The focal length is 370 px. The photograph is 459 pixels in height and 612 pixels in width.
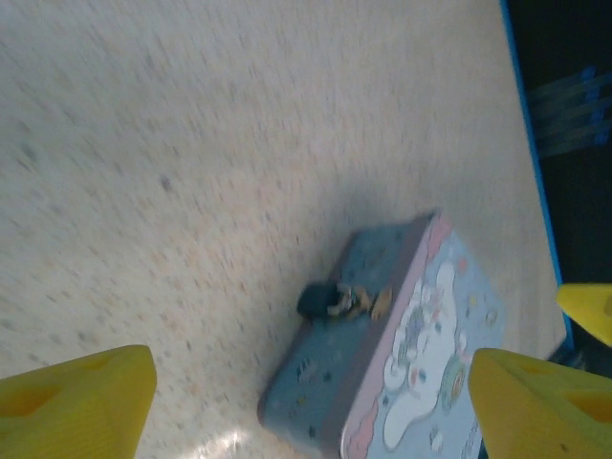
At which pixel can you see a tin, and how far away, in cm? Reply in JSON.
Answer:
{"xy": [429, 334], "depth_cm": 23.3}

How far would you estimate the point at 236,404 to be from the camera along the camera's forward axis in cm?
22.2

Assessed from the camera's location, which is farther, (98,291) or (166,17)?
(166,17)

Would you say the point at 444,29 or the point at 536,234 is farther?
the point at 536,234

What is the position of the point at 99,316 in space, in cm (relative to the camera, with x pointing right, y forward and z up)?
(-10.1, 18.2, -4.3)

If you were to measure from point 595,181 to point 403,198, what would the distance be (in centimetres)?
48.1

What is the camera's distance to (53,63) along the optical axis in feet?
0.60

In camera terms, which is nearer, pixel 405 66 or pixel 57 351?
pixel 57 351

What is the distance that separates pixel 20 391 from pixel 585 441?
0.10m

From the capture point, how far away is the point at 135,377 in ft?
0.28

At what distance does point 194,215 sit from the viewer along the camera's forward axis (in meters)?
0.22

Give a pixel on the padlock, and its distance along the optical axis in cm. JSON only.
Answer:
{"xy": [320, 299], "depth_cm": 25.0}

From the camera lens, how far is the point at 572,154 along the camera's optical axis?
25.57 inches

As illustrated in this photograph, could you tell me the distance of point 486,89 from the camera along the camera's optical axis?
1.807 ft

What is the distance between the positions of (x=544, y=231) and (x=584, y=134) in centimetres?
18.3

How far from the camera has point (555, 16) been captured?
2.132 feet

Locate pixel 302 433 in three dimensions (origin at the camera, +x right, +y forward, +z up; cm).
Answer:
(-0.2, 19.6, -10.8)

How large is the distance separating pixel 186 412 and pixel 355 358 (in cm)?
9.7

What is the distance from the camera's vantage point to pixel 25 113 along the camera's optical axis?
17.4 cm
